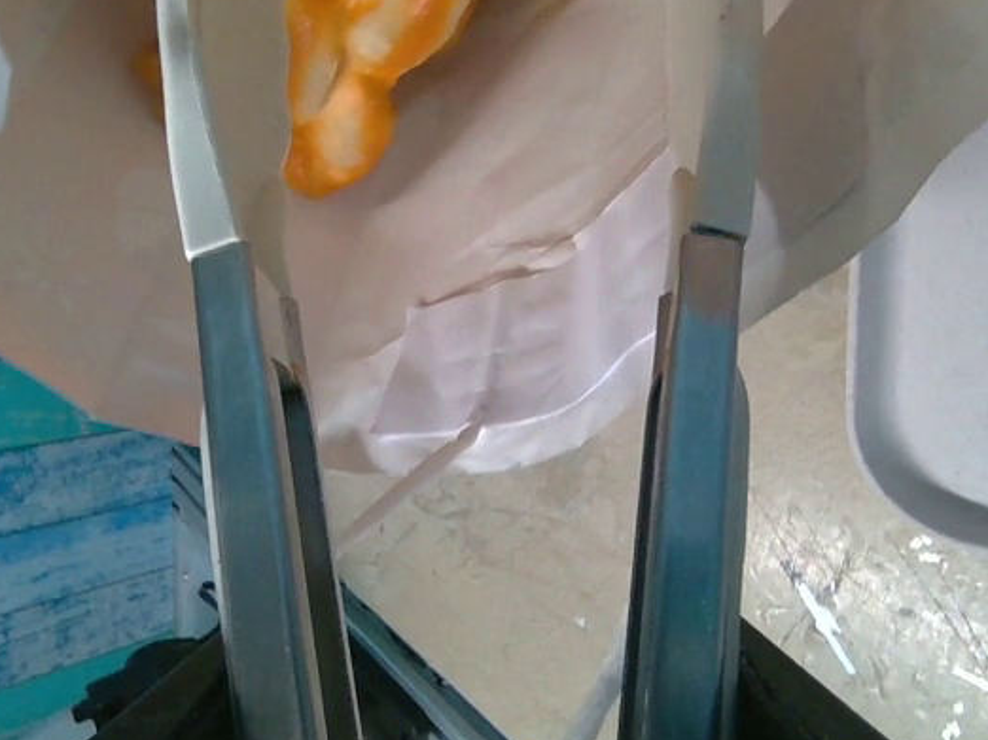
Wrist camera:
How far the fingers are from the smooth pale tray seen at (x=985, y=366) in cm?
16.7 centimeters.

